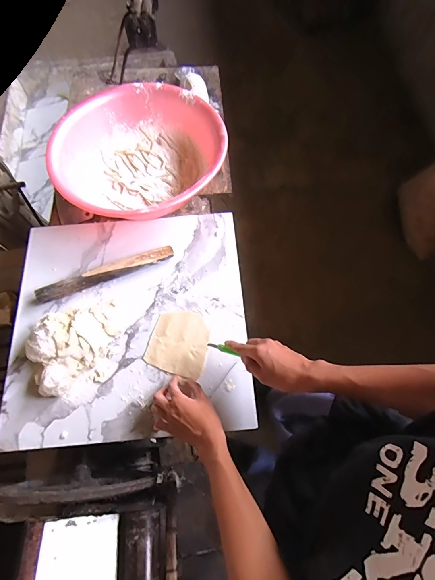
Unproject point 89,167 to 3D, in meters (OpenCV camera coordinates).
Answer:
(-0.332, -0.317, 0.824)

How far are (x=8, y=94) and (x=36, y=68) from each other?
0.980 ft

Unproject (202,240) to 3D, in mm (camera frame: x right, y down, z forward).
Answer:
(-36, -117, 756)

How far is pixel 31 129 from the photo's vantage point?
2.045 meters

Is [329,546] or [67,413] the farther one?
[67,413]

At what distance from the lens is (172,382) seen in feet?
1.927

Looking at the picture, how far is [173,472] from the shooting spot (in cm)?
75.4

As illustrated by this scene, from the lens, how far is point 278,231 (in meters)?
2.040

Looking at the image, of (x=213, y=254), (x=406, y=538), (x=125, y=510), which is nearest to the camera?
(x=406, y=538)

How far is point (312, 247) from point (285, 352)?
1.660 m

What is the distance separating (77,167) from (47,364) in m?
0.489

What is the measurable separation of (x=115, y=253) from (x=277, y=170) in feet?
4.665

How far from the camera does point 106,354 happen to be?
64.8cm

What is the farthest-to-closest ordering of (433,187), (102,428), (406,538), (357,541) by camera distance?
(433,187) > (102,428) > (357,541) > (406,538)

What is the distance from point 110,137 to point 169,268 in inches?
17.01

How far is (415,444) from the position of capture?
0.968 ft

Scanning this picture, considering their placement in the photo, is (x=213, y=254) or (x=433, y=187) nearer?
(x=213, y=254)

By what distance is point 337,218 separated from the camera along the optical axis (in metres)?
1.913

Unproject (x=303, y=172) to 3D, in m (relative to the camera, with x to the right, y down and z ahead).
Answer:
(0.501, -0.684, 1.850)

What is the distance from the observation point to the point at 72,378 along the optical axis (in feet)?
2.005

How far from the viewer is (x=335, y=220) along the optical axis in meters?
1.926

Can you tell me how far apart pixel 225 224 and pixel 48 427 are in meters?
0.566
